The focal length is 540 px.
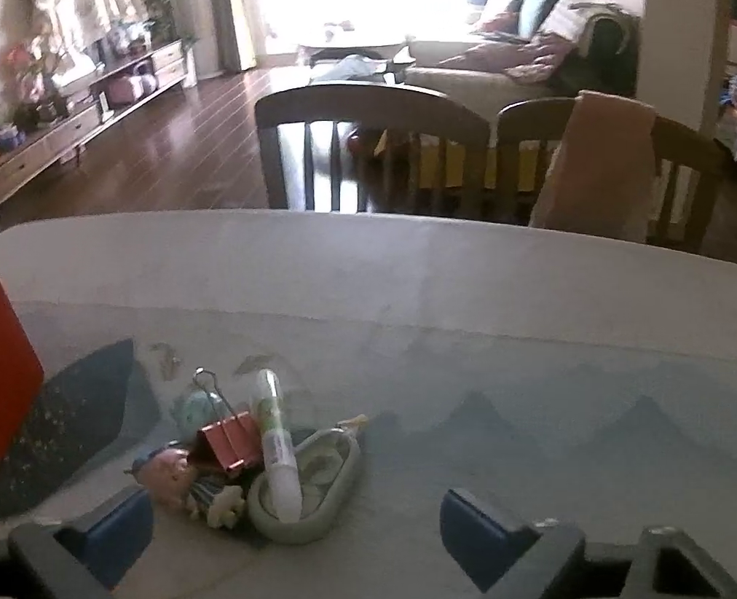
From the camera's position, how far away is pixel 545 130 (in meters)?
0.92

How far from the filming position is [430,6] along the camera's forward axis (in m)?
4.21

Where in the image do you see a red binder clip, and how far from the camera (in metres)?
(231, 440), 0.306 metres

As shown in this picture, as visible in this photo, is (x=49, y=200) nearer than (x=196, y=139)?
Yes

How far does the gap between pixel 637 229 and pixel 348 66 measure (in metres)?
1.83

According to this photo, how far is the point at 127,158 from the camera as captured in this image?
298.8 cm

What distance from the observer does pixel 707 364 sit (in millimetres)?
392

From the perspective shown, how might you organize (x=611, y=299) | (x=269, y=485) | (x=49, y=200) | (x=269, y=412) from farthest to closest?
(x=49, y=200) > (x=611, y=299) > (x=269, y=412) > (x=269, y=485)

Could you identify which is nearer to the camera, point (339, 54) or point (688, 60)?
point (688, 60)

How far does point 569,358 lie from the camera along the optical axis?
40.0cm

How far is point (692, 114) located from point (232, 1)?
3.91 meters

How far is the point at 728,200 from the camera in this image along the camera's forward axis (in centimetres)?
255.6

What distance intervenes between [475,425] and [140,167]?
2.97 m

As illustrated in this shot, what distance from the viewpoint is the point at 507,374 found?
1.274ft

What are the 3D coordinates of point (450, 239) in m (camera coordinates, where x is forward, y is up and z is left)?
(0.540, 0.061, -0.082)

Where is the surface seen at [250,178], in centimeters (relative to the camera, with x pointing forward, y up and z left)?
(260.4, 61.0, 56.7)

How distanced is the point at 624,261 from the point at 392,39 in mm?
3046

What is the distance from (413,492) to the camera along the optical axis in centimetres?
30.9
